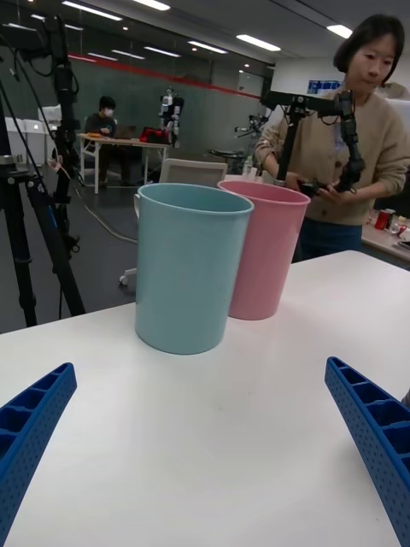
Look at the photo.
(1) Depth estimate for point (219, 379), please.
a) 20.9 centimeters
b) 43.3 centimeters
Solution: b)
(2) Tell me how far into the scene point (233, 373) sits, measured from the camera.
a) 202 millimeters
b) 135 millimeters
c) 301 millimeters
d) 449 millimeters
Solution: d)
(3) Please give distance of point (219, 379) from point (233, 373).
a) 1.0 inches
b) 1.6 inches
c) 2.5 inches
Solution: a)
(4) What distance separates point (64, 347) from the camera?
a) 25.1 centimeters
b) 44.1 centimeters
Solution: b)
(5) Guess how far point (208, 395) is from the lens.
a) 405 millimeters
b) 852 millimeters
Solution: a)
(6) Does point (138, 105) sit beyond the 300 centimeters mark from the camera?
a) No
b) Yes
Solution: b)
